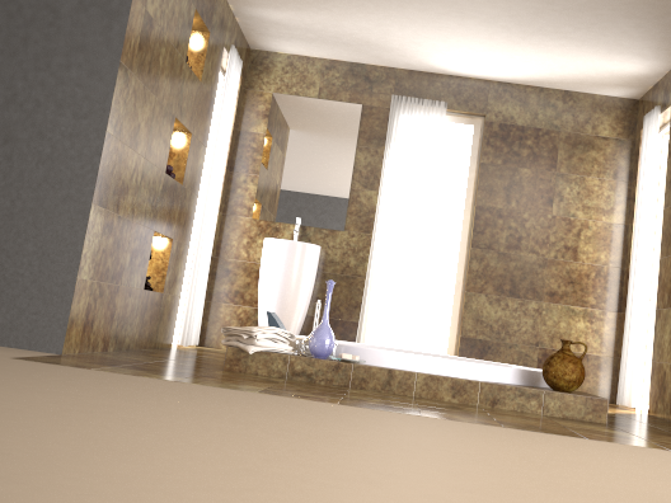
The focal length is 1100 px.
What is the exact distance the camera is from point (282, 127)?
924 centimetres

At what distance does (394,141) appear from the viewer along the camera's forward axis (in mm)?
9168

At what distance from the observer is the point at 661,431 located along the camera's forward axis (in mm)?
5829

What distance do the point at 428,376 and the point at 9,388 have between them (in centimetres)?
291

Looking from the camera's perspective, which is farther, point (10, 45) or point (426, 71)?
point (426, 71)

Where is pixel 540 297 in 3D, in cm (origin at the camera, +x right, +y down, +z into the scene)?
(167, 37, 905)

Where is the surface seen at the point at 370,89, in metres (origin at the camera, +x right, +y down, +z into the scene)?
(0.29, -1.37, 9.24)

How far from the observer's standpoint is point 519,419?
5.14 meters

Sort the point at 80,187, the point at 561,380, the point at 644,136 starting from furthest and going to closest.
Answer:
the point at 644,136 → the point at 561,380 → the point at 80,187

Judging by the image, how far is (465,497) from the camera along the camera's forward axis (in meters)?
2.33

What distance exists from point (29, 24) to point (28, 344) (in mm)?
1560

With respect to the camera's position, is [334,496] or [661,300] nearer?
[334,496]

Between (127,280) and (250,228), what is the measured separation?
9.50 ft

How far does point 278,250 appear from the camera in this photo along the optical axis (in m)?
8.75

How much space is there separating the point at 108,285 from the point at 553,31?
3541mm

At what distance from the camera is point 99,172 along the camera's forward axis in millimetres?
5428

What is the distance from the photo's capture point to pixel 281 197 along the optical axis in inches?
362

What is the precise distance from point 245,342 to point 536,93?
14.1ft

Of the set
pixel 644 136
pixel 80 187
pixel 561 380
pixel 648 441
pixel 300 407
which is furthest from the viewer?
pixel 644 136

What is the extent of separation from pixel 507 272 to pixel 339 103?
6.49ft

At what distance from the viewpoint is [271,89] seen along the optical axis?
928 centimetres

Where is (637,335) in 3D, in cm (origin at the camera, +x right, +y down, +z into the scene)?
(220, 61, 812)

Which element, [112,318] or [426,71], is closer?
[112,318]
